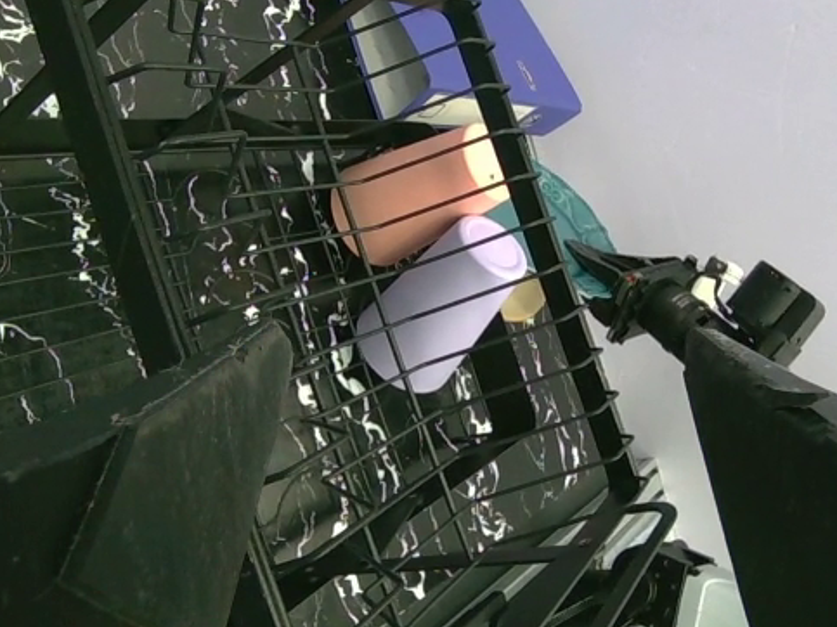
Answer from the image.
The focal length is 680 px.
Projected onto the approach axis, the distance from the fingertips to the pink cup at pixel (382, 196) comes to 11.0 in.
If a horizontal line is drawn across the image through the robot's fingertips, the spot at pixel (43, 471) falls below it.
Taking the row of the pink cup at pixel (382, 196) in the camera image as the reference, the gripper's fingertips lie below it.
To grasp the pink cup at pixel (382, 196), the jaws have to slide left.
